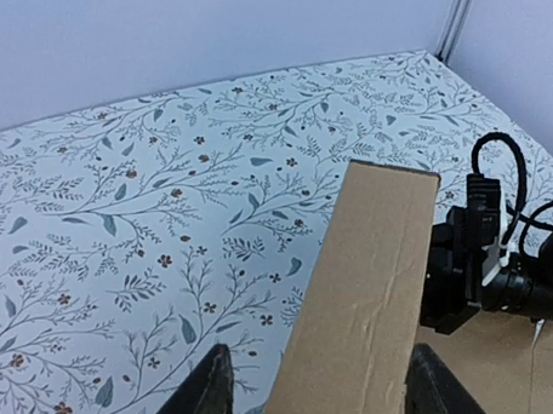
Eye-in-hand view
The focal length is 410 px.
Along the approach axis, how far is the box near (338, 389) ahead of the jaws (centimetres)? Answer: About 5 centimetres.
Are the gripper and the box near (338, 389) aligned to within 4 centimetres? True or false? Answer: false
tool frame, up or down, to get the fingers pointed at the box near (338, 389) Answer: Down.
